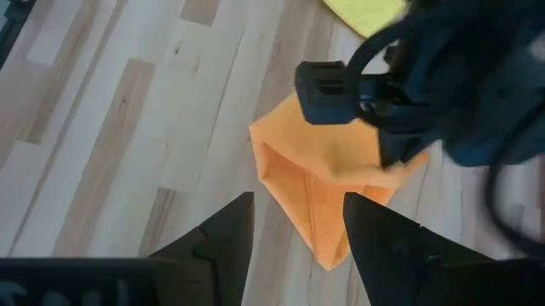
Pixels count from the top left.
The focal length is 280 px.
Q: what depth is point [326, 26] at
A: approximately 39.4 centimeters
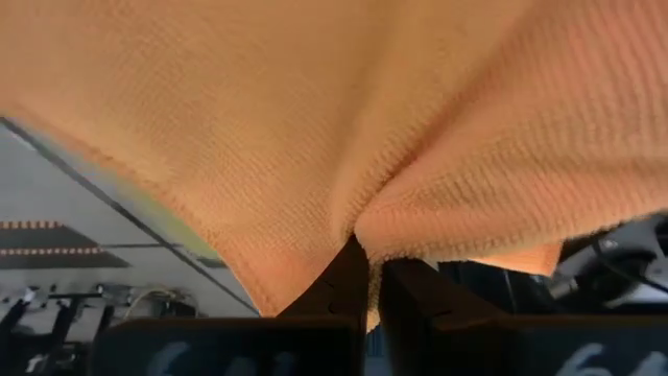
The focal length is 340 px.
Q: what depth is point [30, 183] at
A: approximately 183.0 centimeters
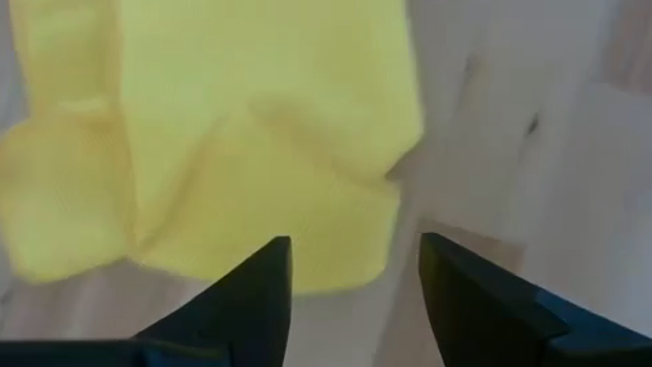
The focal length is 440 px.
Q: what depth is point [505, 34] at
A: approximately 18.3 centimeters
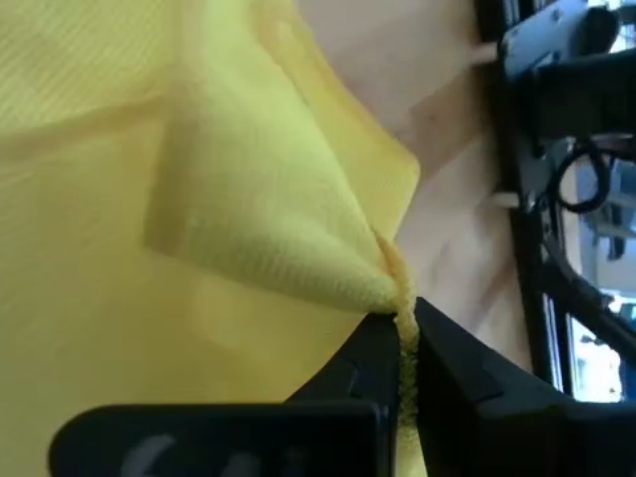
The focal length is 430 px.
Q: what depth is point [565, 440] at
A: approximately 3.4 centimeters
